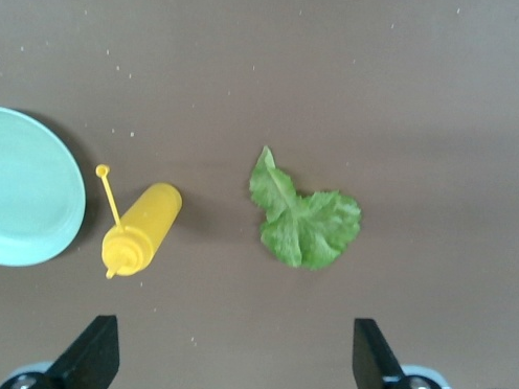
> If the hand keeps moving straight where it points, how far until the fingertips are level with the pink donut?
No pink donut in view, so I can't say.
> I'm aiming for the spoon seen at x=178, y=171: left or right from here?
This photo doesn't show any spoon.
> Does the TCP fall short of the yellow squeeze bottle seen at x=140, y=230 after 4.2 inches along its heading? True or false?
True
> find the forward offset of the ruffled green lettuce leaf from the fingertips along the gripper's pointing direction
Roughly 13.2 inches ahead of the tips.
